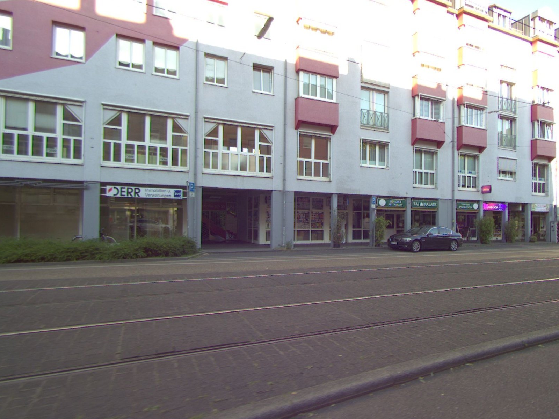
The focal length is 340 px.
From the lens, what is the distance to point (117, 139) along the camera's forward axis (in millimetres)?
15934

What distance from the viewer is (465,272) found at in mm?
8882

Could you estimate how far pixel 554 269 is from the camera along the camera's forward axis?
9412 mm

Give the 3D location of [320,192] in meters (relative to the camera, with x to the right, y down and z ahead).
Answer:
(2.76, -1.06, 22.98)

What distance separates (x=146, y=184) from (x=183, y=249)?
3713 millimetres

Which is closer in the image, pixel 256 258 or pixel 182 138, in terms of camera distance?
pixel 256 258

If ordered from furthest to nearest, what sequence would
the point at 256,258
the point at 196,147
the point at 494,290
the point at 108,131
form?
the point at 108,131 > the point at 196,147 > the point at 256,258 > the point at 494,290

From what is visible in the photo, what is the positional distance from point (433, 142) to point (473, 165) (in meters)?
4.41

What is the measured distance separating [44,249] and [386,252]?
48.2 feet

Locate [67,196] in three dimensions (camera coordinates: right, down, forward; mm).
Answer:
(-14458, -869, 24513)

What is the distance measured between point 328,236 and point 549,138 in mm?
20869

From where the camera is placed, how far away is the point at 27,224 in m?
18.0

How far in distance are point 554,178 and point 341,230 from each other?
73.1 feet

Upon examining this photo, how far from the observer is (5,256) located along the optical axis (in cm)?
1268

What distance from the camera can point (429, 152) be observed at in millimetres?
23366

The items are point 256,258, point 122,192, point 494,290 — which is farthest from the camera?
point 122,192

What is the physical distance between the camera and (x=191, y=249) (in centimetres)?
1557

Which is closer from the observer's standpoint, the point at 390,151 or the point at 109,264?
the point at 109,264

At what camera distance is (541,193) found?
27.5 metres

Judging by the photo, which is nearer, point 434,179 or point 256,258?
point 256,258

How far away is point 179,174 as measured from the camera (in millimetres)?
16896

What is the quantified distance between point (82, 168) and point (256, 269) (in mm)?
9769

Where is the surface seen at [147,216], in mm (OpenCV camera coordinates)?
(-8010, 417, 21480)
